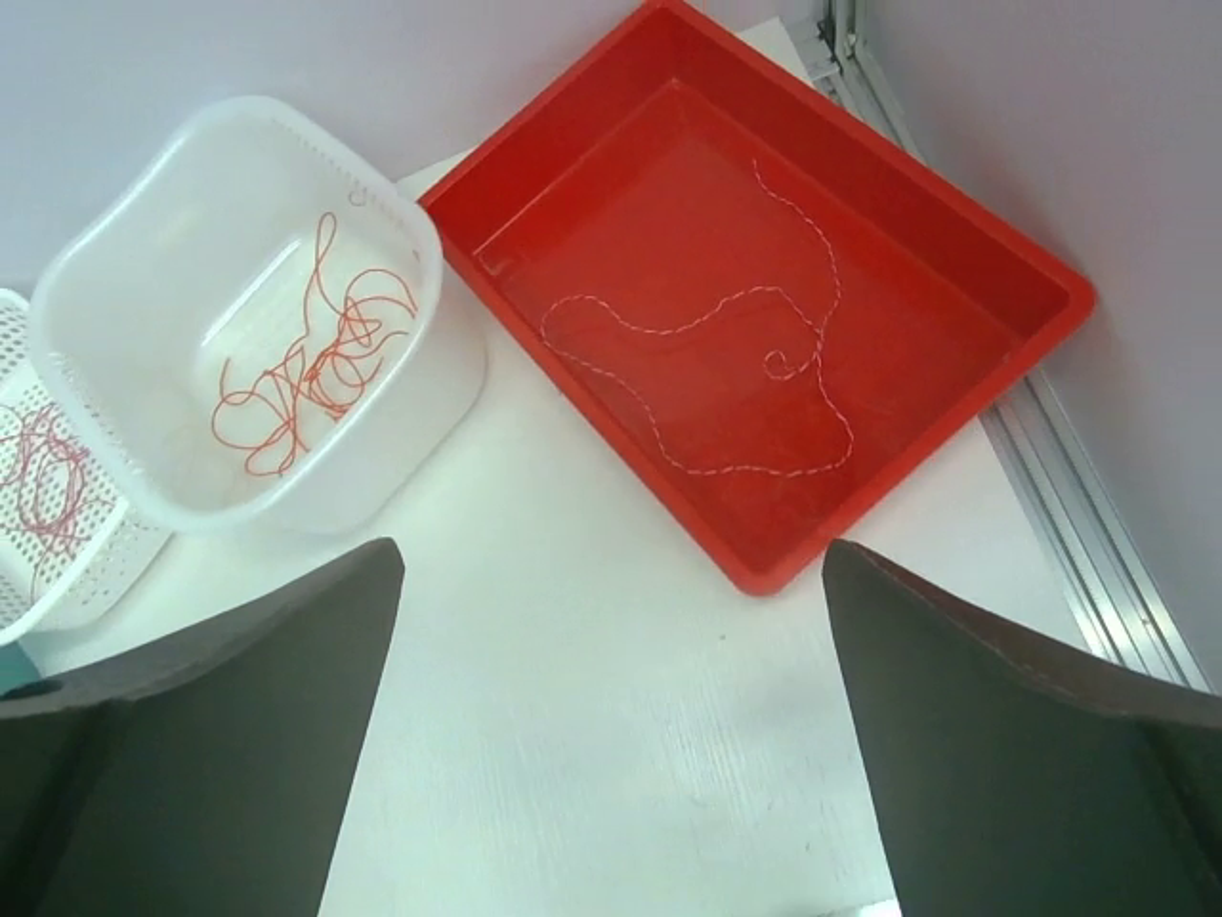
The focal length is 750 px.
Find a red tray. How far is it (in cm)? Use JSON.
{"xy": [774, 310], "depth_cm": 59.5}
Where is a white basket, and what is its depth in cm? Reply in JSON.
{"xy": [188, 276], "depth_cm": 69.6}
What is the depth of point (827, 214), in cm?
60.7
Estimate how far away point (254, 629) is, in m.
0.094
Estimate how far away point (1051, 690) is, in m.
0.074
